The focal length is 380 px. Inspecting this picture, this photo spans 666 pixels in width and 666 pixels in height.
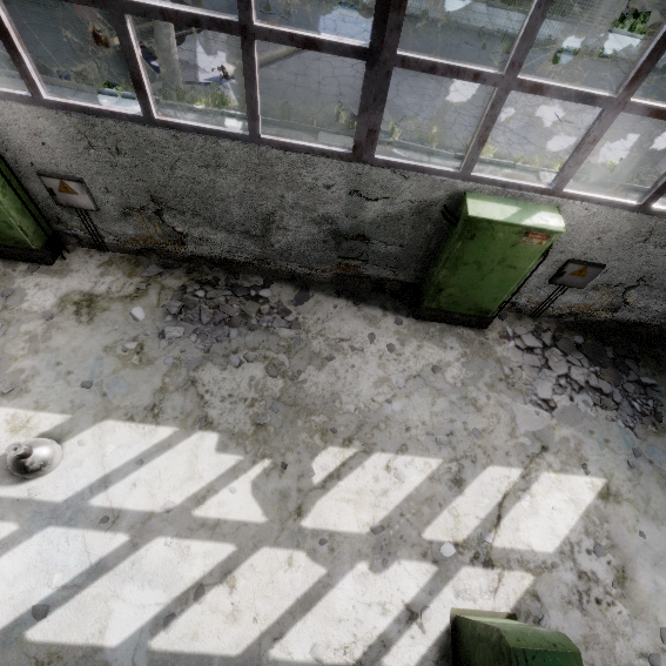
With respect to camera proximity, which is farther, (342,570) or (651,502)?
(651,502)

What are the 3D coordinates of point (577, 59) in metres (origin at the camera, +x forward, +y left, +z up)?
(14.38, -9.73, 10.90)

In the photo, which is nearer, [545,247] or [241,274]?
[545,247]

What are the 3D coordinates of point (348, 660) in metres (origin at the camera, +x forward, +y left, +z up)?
(4.36, -0.18, -3.75)

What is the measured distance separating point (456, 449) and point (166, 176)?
5.88 metres

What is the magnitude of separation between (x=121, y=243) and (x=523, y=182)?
258 inches

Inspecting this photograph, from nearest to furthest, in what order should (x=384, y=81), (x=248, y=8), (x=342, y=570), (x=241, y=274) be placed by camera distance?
(x=248, y=8), (x=384, y=81), (x=342, y=570), (x=241, y=274)

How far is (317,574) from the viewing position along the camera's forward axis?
4757 mm

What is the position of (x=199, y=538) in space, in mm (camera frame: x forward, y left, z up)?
(4839, 1673, -2578)

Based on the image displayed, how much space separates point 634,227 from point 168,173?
6.74m

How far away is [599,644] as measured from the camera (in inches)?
183

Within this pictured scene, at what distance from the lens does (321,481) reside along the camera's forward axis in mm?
5325

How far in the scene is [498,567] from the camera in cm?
497

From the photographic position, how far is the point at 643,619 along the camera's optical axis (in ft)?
15.8

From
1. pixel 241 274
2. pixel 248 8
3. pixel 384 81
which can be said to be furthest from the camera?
pixel 241 274

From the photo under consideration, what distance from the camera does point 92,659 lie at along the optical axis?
419cm

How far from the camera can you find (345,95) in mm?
10914

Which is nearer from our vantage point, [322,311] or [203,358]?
[203,358]

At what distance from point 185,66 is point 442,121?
295 inches

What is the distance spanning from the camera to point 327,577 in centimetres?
475

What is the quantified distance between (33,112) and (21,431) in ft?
13.6

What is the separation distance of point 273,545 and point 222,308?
3.63 meters

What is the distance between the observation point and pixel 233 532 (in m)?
4.91
